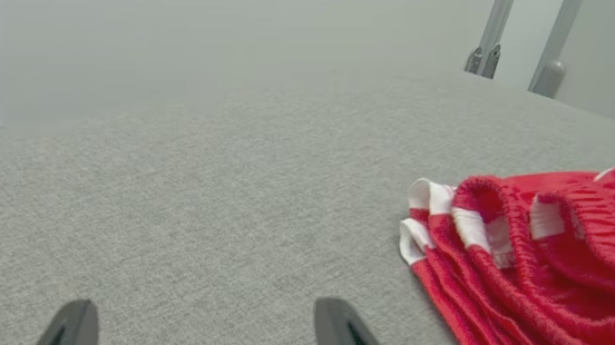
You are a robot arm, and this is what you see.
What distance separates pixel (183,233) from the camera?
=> 0.235 meters.
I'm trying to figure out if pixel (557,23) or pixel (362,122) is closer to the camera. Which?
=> Pixel (362,122).
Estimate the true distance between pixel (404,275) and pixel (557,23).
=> 1.019 meters.
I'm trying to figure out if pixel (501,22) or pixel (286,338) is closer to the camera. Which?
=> Pixel (286,338).
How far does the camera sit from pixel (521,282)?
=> 0.214 meters.
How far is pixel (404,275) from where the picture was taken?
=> 0.235 meters.
